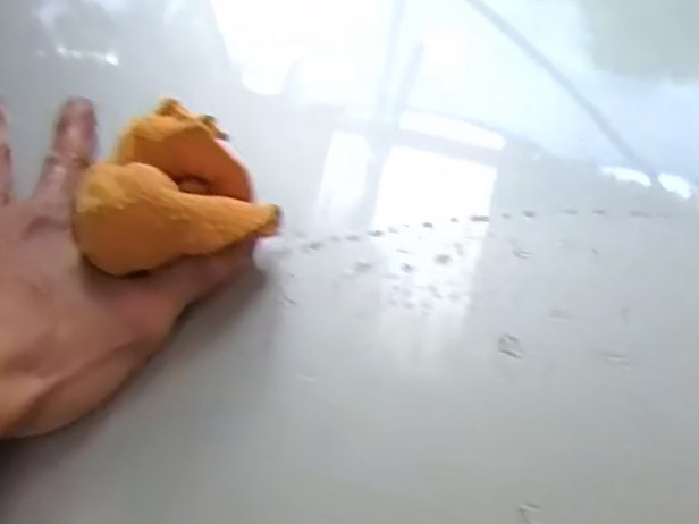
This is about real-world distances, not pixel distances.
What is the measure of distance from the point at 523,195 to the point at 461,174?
0.392 ft

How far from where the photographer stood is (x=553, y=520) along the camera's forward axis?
31.7 centimetres

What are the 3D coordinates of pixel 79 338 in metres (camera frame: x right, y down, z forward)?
(-0.099, 0.028, 0.329)

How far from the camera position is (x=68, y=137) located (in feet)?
1.327

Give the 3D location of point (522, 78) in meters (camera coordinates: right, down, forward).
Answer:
(0.320, -0.338, 1.630)

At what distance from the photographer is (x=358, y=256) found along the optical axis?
383mm

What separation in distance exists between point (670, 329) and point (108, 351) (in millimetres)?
225

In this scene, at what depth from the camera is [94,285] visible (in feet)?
1.120

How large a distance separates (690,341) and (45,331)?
25.2cm

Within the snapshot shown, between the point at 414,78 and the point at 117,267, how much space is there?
1.367 m

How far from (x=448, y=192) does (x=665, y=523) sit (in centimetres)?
129.6

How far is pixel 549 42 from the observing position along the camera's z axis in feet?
7.320

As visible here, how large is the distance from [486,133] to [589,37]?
0.785m

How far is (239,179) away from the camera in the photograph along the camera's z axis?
1.242ft

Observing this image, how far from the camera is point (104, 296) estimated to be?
1.121ft

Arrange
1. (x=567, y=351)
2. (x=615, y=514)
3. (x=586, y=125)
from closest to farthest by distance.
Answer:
(x=615, y=514) < (x=567, y=351) < (x=586, y=125)

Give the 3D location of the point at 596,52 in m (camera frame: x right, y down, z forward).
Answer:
(0.607, -0.515, 2.164)

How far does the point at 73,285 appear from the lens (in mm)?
339

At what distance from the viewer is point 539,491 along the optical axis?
12.78 inches

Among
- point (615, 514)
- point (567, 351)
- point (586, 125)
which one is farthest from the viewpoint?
point (586, 125)

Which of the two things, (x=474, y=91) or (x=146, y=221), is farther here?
(x=474, y=91)

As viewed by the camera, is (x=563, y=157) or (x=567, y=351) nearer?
(x=567, y=351)

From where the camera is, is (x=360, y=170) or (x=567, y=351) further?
(x=360, y=170)
